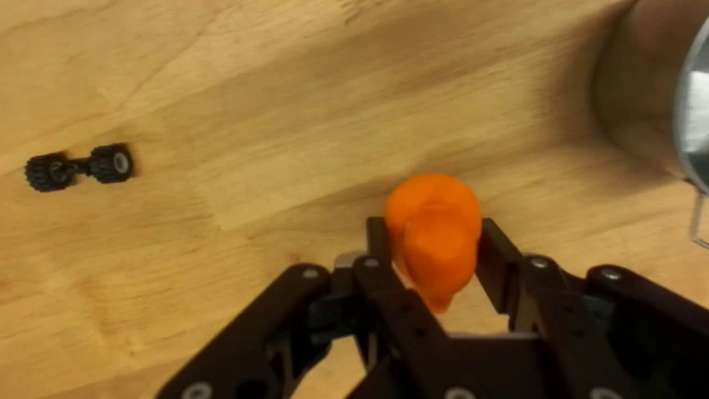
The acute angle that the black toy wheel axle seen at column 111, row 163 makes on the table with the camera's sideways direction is 8°.
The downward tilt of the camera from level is 68°.
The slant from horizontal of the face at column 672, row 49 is 82°.
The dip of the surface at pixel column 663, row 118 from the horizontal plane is 86°.
